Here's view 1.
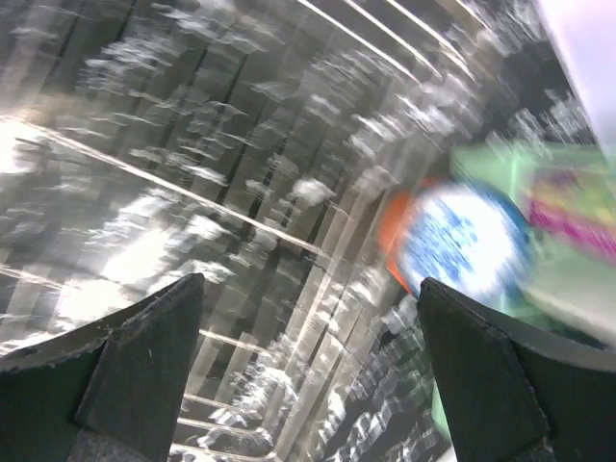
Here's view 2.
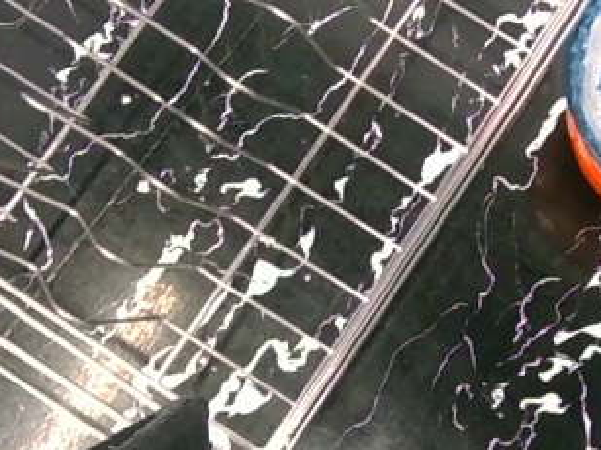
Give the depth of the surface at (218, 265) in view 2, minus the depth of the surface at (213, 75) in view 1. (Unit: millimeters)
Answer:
75 mm
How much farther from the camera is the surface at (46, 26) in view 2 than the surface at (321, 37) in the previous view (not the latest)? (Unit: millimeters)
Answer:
94 mm
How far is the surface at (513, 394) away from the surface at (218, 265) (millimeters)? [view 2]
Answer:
165 mm
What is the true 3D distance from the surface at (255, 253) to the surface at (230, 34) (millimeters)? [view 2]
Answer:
121 mm
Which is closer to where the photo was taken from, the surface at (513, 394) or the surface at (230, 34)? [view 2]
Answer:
the surface at (513, 394)
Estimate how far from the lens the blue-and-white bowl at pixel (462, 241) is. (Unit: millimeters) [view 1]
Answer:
372 mm
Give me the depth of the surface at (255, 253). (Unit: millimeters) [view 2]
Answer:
406 mm
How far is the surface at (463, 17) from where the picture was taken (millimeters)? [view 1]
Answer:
402 mm
